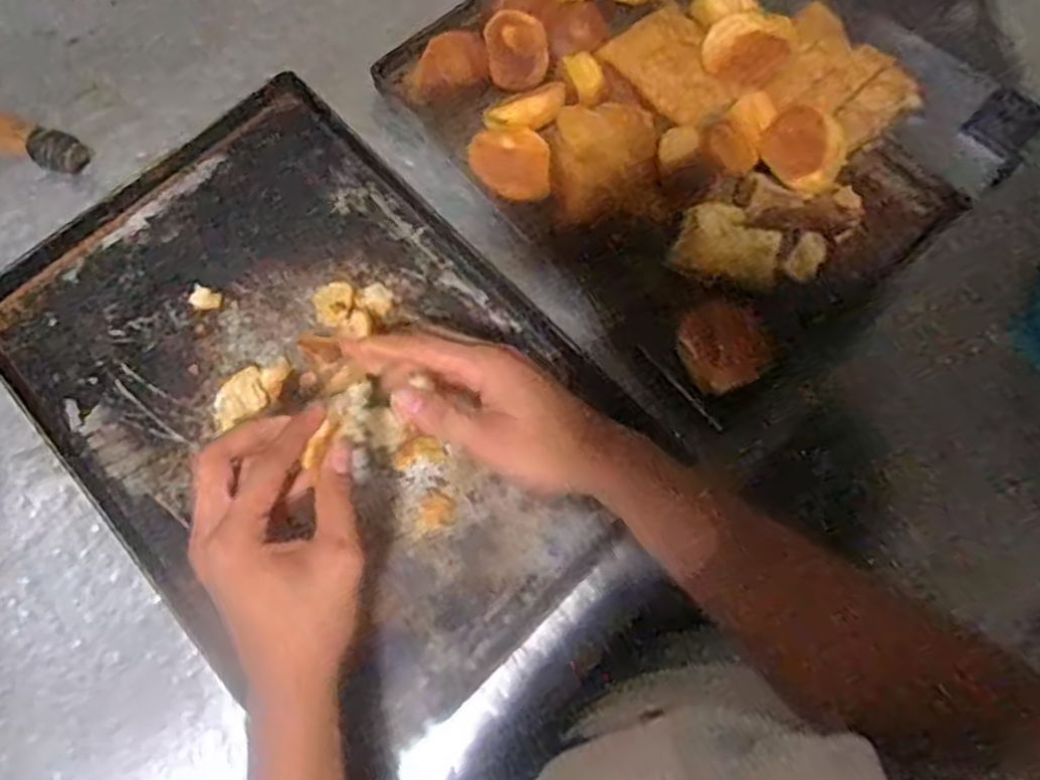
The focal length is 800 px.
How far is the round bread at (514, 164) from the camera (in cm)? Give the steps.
Edges: (468, 163), (552, 163)
Actual size ≈ 6.9 cm
Apparent size = 552 - 468 = 84 px
Distance from the camera = focal length × actual size / apparent size = 800 × 6.9 / 84 = 65.7 cm
